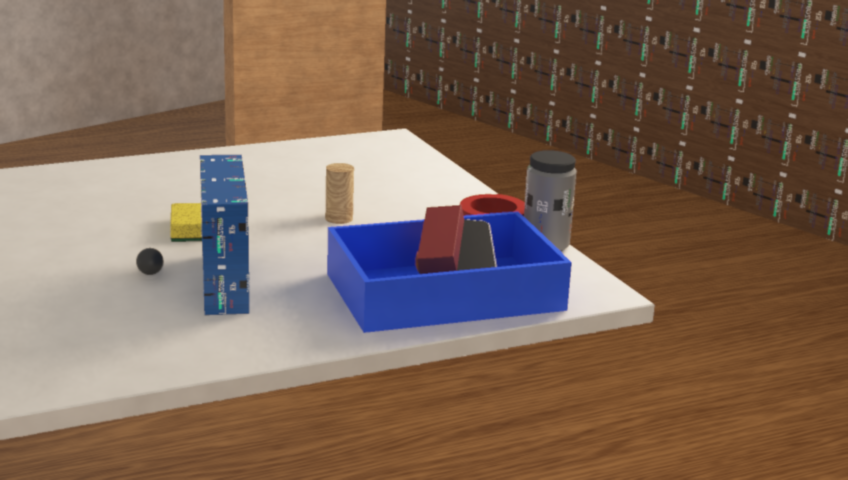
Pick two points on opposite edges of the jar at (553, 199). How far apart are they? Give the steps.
True size ≈ 7.5 cm
Edge pixels: (525, 198), (573, 201)
Apparent size = √((573 − 525)² + (201 − 198)²) = 48 px
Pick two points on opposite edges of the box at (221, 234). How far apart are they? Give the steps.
True size ≈ 6.1 cm
Edge pixels: (202, 235), (248, 233)
Apparent size = √((248 − 202)² + (235 − 233)²) = 46 px
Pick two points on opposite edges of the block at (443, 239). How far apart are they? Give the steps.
True size ≈ 5.8 cm
Edge pixels: (421, 236), (460, 242)
Apparent size = √((460 − 421)² + (242 − 236)²) = 39 px
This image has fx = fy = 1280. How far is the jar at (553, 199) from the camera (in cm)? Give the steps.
Depth = focal length × true size / apparent size = 1280 × 7.5 / 48 = 200.0 cm
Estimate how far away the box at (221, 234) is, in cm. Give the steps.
Depth = focal length × true size / apparent size = 1280 × 6.1 / 46 = 169.7 cm
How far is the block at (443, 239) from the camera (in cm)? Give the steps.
Depth = focal length × true size / apparent size = 1280 × 5.8 / 39 = 190.4 cm
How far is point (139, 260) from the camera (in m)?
1.848
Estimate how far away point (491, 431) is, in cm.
333.4
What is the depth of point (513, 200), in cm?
208.1
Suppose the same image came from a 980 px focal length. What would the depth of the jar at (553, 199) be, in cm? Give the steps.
Depth = focal length × true size / apparent size = 980 × 7.5 / 48 = 153.1 cm
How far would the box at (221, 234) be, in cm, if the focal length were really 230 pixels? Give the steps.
Depth = focal length × true size / apparent size = 230 × 6.1 / 46 = 30.5 cm
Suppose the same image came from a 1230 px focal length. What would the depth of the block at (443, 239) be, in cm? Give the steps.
Depth = focal length × true size / apparent size = 1230 × 5.8 / 39 = 182.9 cm
